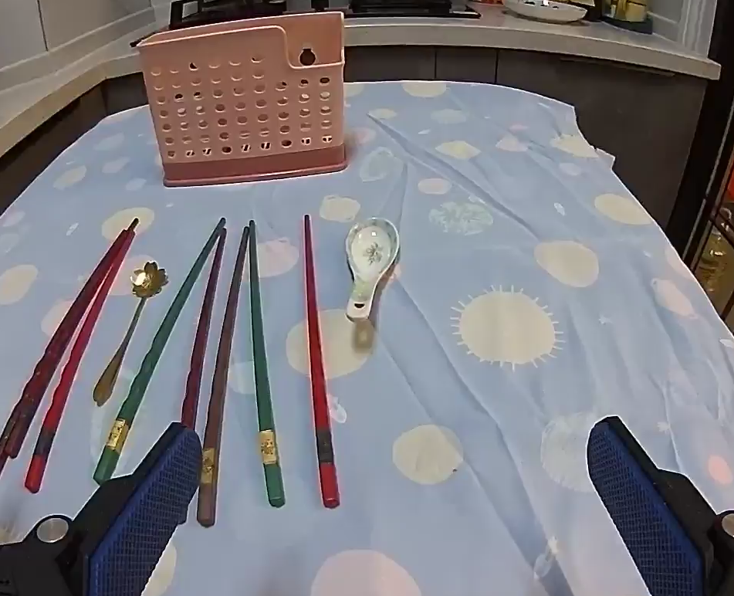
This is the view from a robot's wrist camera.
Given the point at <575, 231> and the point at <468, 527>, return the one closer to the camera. The point at <468, 527> sits closer.
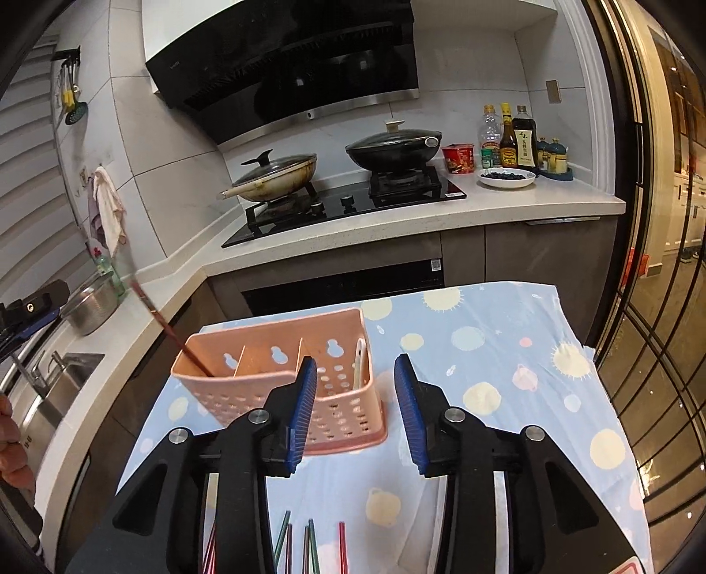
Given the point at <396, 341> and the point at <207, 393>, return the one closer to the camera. The point at <207, 393> sits closer.
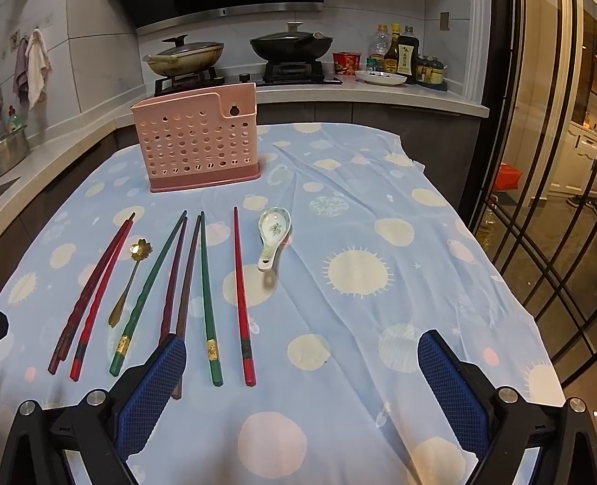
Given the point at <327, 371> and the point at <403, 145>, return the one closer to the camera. The point at <327, 371> sits closer.
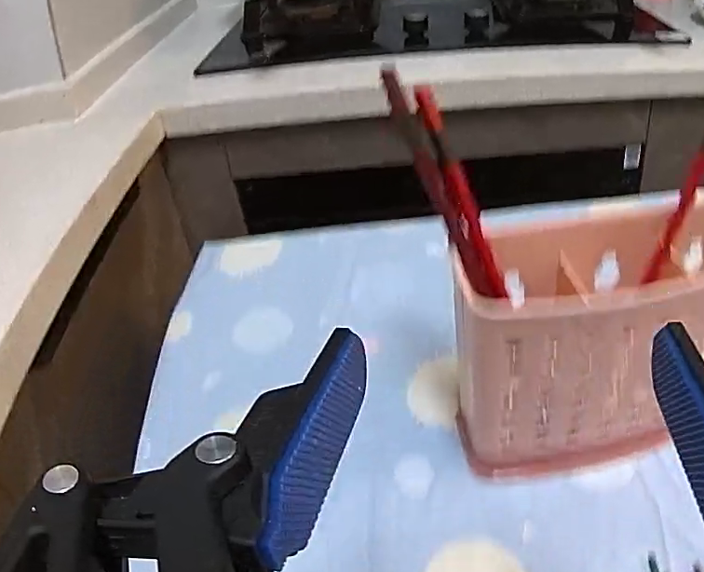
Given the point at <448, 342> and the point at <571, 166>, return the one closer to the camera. The point at <448, 342> sits closer.
